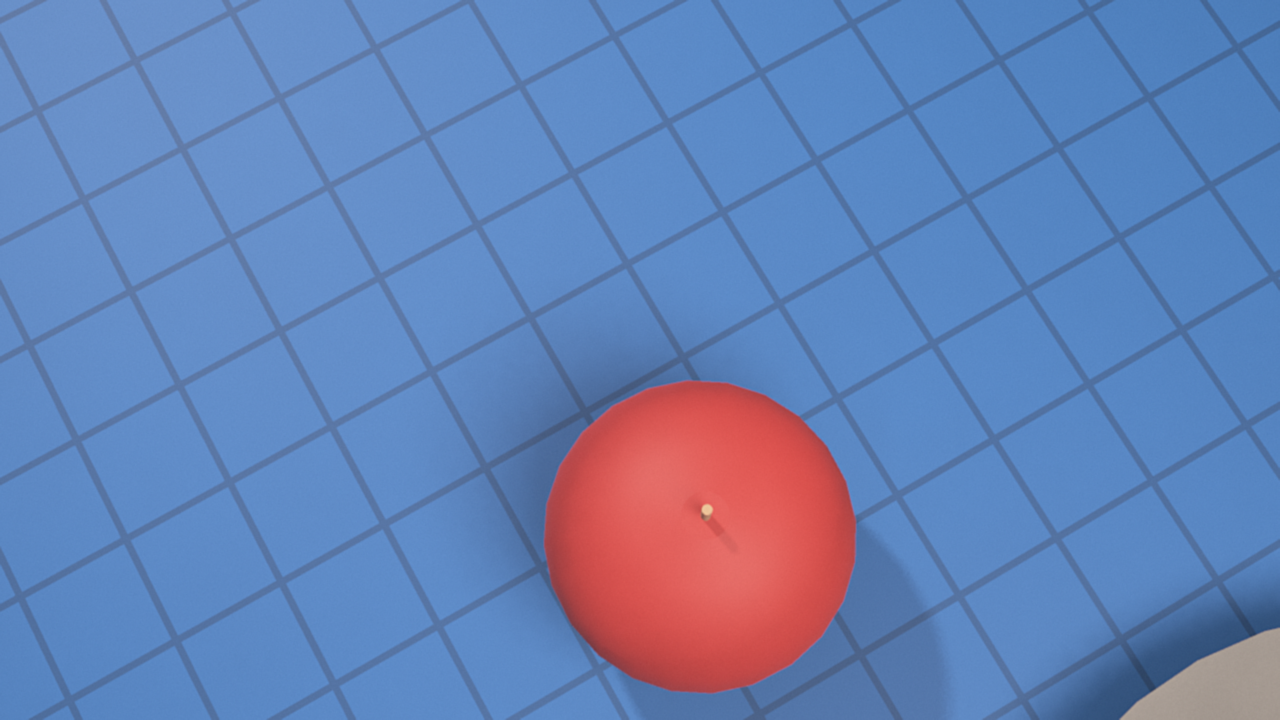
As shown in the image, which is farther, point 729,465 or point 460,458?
point 460,458

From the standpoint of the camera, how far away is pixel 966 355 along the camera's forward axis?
46.4cm

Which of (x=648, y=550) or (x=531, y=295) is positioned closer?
(x=648, y=550)

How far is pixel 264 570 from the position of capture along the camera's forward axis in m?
0.45

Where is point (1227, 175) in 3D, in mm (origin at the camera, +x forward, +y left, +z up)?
(477, -180, 56)

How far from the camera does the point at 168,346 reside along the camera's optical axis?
0.46 metres

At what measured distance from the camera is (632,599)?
14.92 inches

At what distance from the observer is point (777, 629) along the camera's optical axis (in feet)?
1.25

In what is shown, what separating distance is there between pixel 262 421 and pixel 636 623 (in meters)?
0.14

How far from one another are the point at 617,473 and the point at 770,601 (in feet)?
0.16

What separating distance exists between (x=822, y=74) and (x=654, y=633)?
7.66 inches

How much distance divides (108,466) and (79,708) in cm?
6.9

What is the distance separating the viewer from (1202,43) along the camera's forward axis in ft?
1.60

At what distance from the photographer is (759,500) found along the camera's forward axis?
14.93 inches

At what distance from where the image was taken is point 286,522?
0.45 metres

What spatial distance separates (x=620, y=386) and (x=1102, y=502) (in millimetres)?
144

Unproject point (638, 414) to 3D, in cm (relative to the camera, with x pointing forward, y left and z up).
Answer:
(39.5, 0.0, -1.4)

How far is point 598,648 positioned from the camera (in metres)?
0.40

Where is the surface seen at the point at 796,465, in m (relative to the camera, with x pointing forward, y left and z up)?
(0.387, -0.039, -0.026)

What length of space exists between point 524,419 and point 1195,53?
238mm
